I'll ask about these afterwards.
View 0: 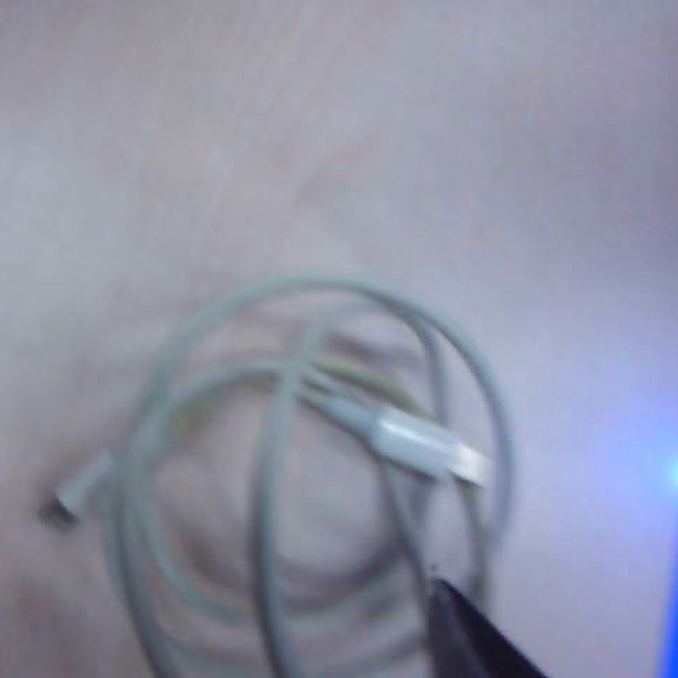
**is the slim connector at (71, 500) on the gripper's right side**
No.

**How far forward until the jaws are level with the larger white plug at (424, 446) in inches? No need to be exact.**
About 2 inches.

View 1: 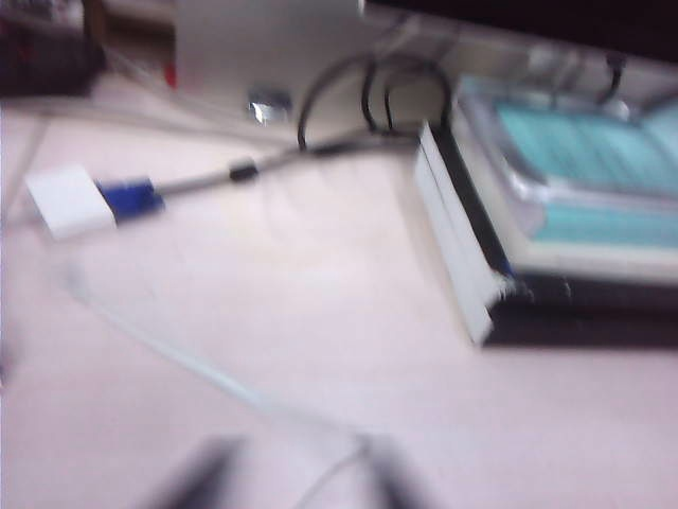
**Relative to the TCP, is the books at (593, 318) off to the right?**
Yes.

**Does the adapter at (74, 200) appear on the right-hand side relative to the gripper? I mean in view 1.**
No.

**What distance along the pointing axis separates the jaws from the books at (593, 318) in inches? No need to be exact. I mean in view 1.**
About 9 inches.

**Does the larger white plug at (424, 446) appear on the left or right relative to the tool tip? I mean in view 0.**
Right.

